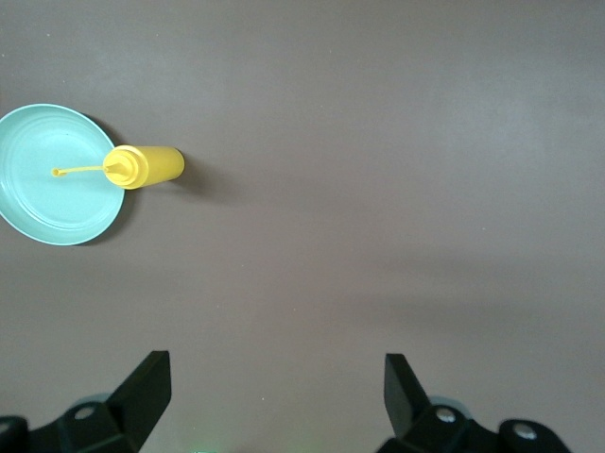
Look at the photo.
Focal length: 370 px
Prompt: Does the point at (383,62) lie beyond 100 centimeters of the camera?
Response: Nope

